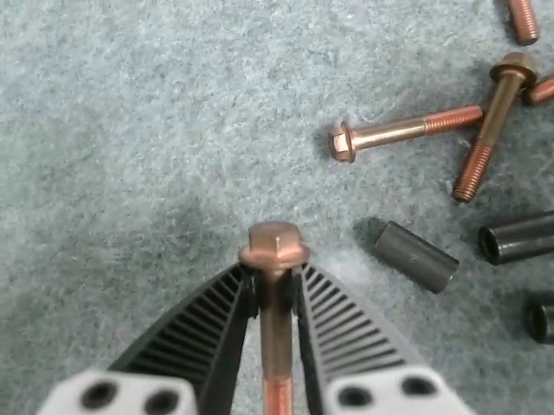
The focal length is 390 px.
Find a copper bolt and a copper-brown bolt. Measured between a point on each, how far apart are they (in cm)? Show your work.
Copper bolt: pixel (524, 21), depth: about 19.9 cm
Copper-brown bolt: pixel (514, 73), depth: about 18.7 cm
Difference across the image: about 3.4 cm
Depth difference = 19.9 - 18.7 = 1.2 cm
Straight-line distance = sqrt(difference across the image^2 + depth difference^2) = sqrt(3.4^2 + 1.2^2) = 3.6 cm
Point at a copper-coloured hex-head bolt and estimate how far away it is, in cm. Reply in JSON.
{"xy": [533, 97], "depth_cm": 18.9}
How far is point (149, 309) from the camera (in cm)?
19.1
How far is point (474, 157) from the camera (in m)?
0.183
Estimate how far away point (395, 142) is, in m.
0.197
